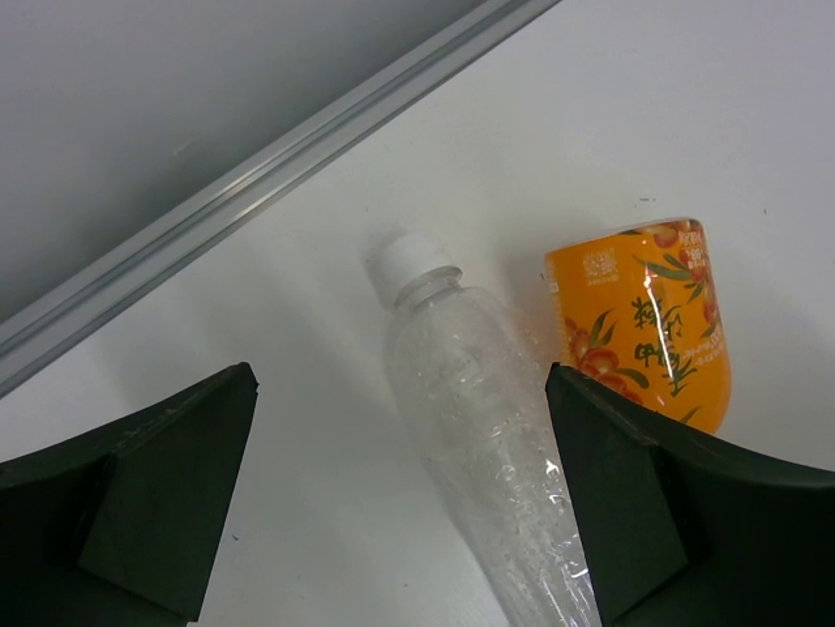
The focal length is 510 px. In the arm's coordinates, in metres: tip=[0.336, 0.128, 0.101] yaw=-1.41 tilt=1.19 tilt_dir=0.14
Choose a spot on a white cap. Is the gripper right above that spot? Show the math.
White cap: pixel (415, 254)
Spot straight below the gripper: (397, 418)
Offset right in the picture ≈ 0.007 m
Offset up in the picture ≈ 0.062 m
Picture right, in the arm's axes = (cos(yaw), sin(yaw)) = (cos(-1.41), sin(-1.41)) = (0.160, -0.987)
Picture up, in the arm's axes = (-sin(yaw), cos(yaw)) = (0.987, 0.160)
Move = offset right × picture right + offset up × picture up = 0.007 × (0.160, -0.987) + 0.062 × (0.987, 0.160) = (0.062, 0.003) m
Goal = tip + move = (0.336, 0.128) + (0.062, 0.003) = (0.398, 0.131) m
Length of the move = √(0.062² + 0.003²) = 0.062 m
Lined up (within 0.02 m)? 0.062 ≥ 0.02, so no
